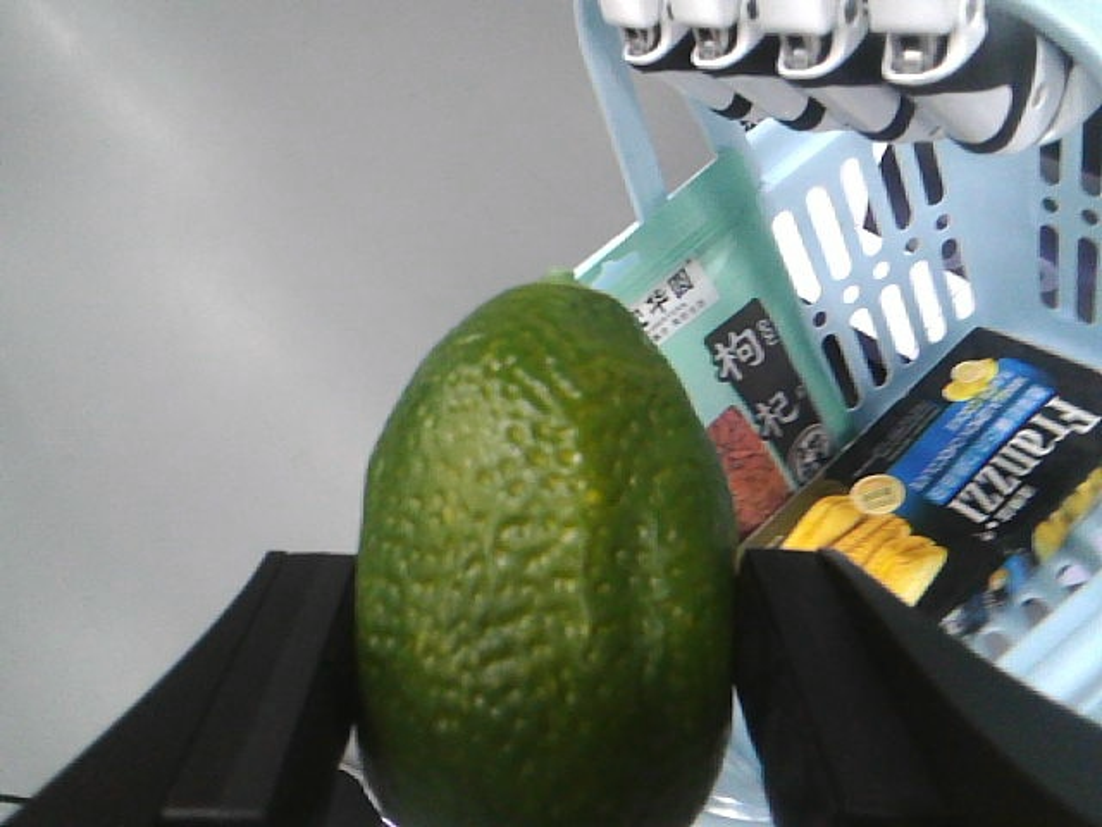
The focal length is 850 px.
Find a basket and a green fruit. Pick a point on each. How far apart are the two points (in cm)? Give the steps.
Basket: at (916, 245), depth ≈ 43.0 cm
Green fruit: at (548, 541), depth ≈ 10.2 cm
Gap in the image plane ≈ 20.7 cm
Depth gap = 43.0 - 10.2 = 32.8 cm
Straight-line distance = √(gap in the image plane² + depth gap²) = √(20.7² + 32.8²) = 38.8 cm
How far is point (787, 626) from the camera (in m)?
0.103
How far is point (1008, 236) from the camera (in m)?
0.421
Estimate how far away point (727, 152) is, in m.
0.357
